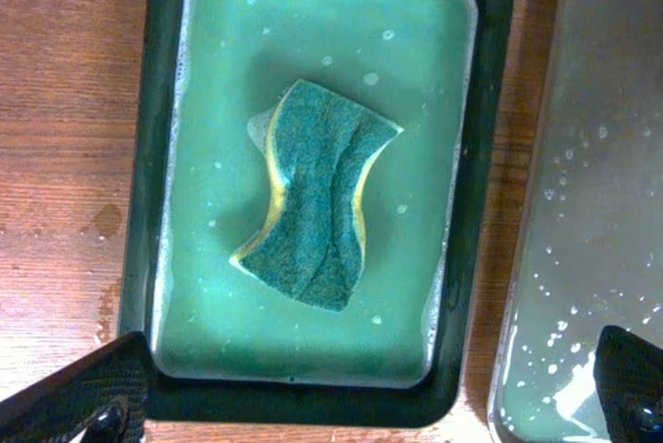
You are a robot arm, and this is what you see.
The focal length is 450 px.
the sponge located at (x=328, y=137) camera distance: 0.255 meters
the sponge lateral offset from the jaws: 0.028 meters left
